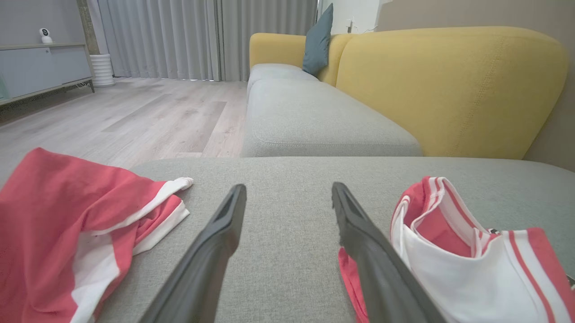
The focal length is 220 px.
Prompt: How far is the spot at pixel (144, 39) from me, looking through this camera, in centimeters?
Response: 313.3cm.

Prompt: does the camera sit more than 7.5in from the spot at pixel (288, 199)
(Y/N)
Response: Y.

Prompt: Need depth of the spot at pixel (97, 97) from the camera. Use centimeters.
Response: 221.5cm.

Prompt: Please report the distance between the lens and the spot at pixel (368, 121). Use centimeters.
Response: 74.6cm.

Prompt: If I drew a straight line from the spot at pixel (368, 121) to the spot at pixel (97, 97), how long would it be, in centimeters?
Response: 277.2cm.

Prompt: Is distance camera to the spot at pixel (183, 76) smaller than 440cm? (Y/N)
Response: Y.

